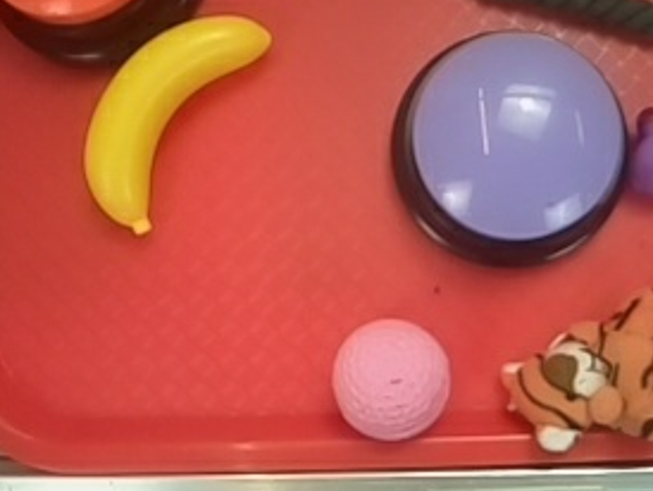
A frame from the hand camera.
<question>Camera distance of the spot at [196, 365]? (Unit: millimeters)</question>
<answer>The spot at [196, 365] sits about 299 millimeters away.</answer>
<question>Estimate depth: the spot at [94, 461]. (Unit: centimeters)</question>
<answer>The camera is 28.9 centimeters from the spot at [94, 461].</answer>
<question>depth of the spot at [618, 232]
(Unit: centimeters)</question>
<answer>Depth: 28.4 centimeters.</answer>
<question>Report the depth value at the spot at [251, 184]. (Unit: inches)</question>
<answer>The spot at [251, 184] sits about 12.0 inches away.</answer>
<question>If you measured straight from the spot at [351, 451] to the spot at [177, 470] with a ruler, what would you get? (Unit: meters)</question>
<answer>Looks like 0.063 meters.</answer>
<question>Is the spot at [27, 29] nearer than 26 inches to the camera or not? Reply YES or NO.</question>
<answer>YES</answer>
